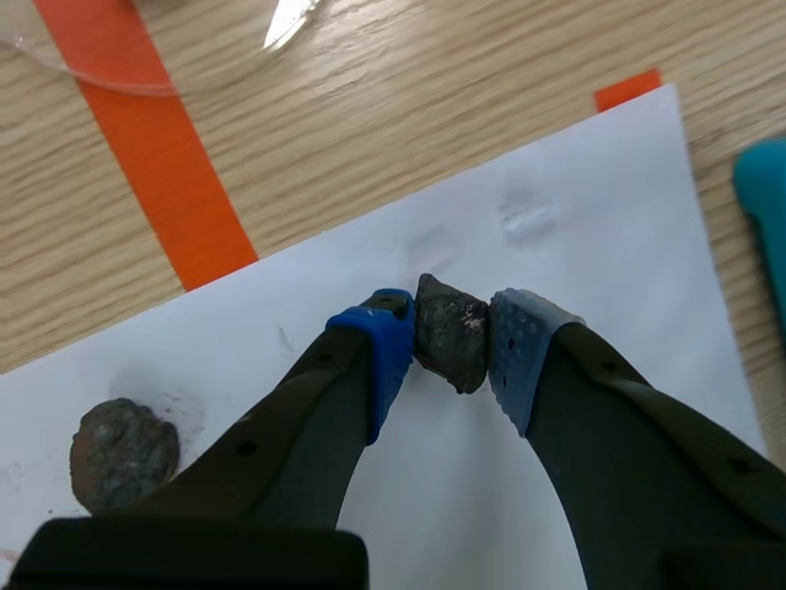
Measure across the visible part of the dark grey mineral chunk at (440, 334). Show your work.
Physical size ≈ 2.2 cm
Endpoints: (415, 334), (488, 334)
Size in the image = 488 − 415 = 73 px
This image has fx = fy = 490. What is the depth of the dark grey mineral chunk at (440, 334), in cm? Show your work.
Depth = focal length × physical size / size in the image = 490 × 2.2 / 73 = 14.8 cm
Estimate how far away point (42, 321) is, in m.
0.120
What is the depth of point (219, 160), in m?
0.119
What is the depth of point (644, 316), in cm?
13.8
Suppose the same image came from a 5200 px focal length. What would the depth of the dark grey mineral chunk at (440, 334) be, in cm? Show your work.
Depth = focal length × physical size / size in the image = 5200 × 2.2 / 73 = 156.7 cm
